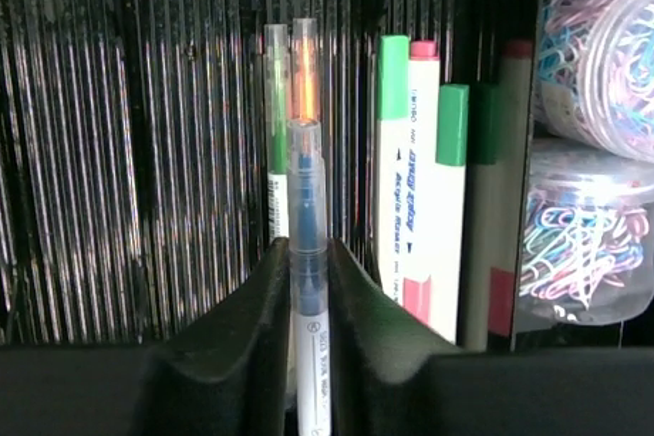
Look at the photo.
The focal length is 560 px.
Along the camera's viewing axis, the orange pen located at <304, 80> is 0.197 m out.
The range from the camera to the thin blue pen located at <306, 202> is 0.134 m.
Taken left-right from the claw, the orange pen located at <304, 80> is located 0.002 m to the left.
